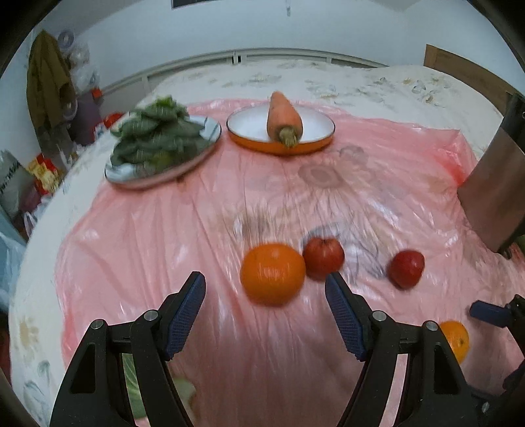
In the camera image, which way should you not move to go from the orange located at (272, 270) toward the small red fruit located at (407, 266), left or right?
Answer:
Left
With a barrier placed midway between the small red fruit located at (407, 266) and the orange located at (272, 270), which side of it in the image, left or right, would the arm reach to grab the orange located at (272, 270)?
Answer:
Left
